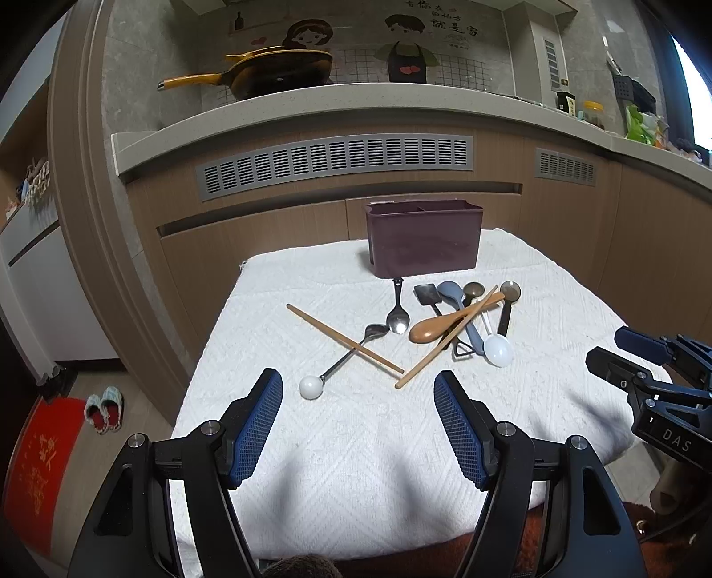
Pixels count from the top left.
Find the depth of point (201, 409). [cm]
23.2
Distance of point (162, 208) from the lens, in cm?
47.5
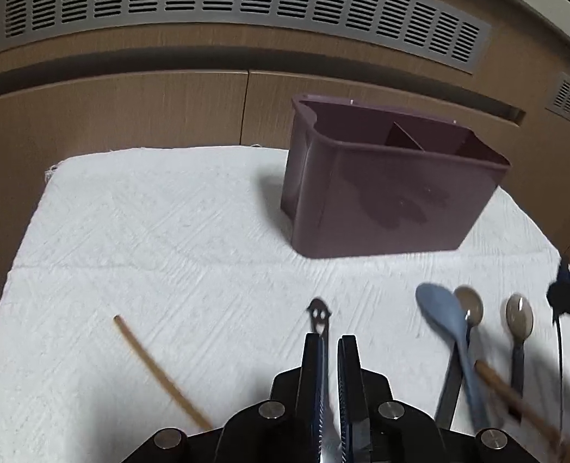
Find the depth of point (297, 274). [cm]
25.3
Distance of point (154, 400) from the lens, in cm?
16.4
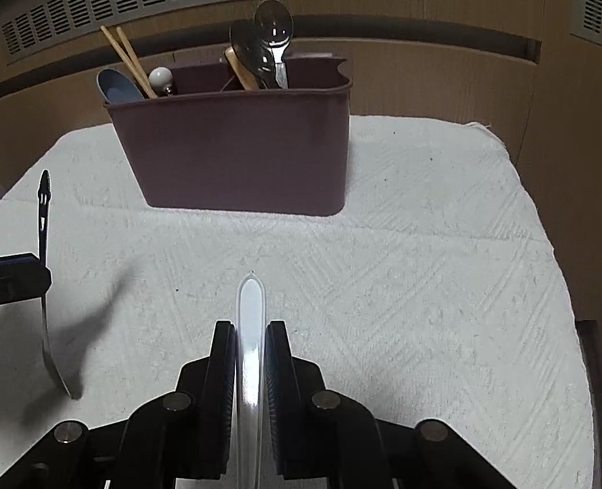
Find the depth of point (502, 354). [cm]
18.5
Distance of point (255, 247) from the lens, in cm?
25.7
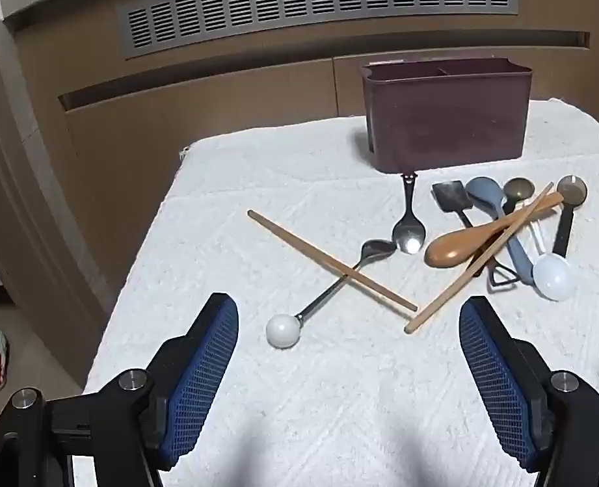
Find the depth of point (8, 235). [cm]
53.4
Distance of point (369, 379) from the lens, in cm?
23.1
